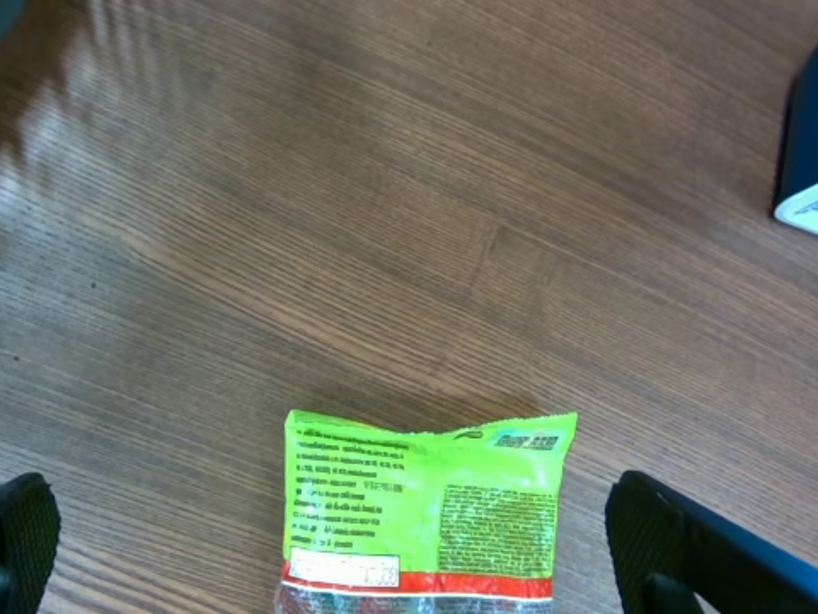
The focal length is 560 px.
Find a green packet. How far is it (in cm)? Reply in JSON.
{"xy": [423, 509], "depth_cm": 24.4}
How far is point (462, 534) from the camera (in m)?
0.25
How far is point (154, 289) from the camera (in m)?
0.25
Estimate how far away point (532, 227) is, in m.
0.29
